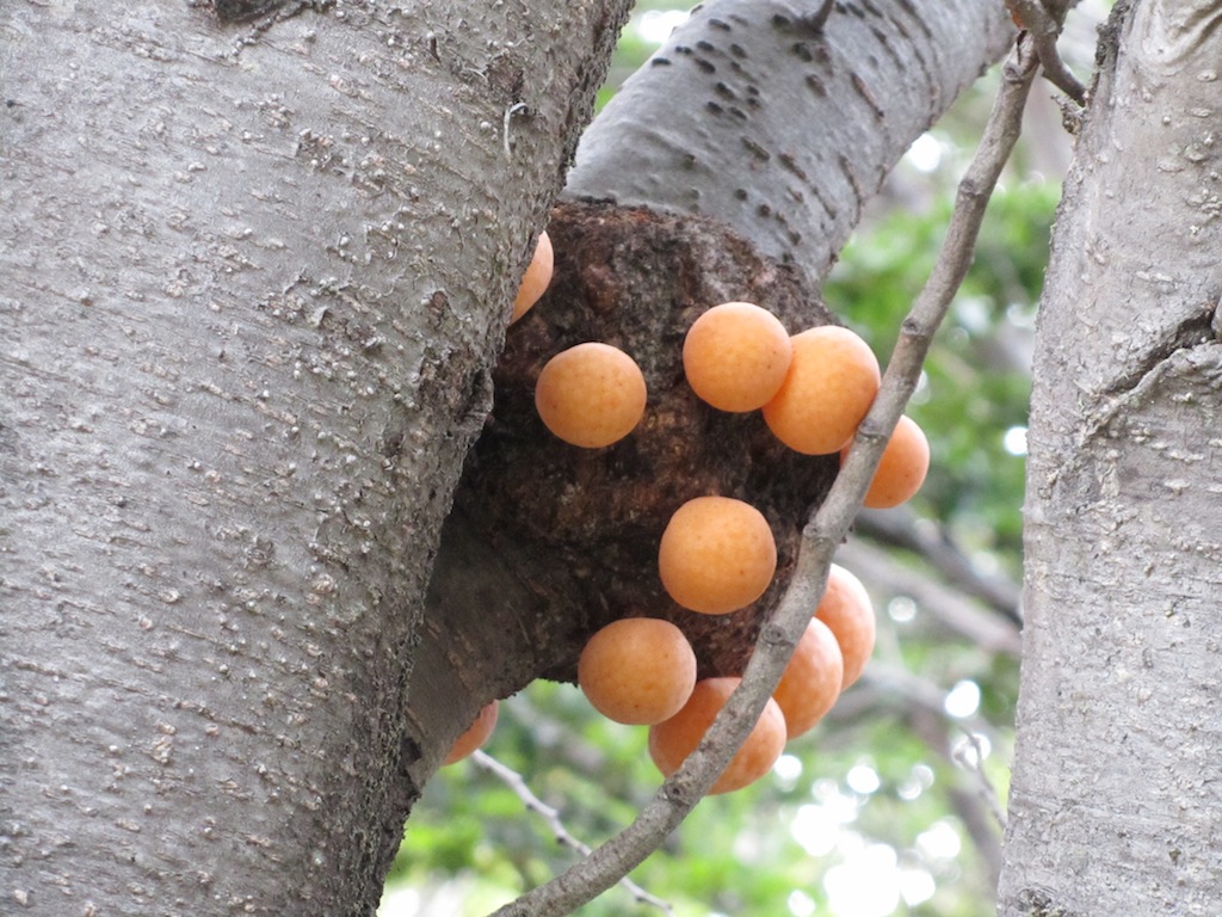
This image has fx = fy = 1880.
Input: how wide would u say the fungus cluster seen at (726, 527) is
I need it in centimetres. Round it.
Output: About 12 cm.
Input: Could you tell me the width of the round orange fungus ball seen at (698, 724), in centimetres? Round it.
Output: About 4 cm.
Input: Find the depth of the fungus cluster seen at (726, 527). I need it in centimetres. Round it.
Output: About 45 cm.
